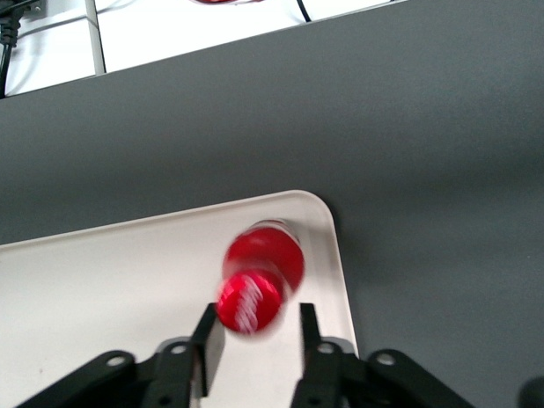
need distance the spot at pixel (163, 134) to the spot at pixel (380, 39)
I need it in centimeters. 23.5 cm
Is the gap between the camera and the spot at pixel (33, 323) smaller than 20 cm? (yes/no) no
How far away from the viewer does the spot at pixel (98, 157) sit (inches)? 13.7 in
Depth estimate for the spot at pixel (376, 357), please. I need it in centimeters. 10.2 cm
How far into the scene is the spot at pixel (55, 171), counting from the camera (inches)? 13.9 in
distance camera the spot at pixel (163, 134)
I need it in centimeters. 34.4 cm
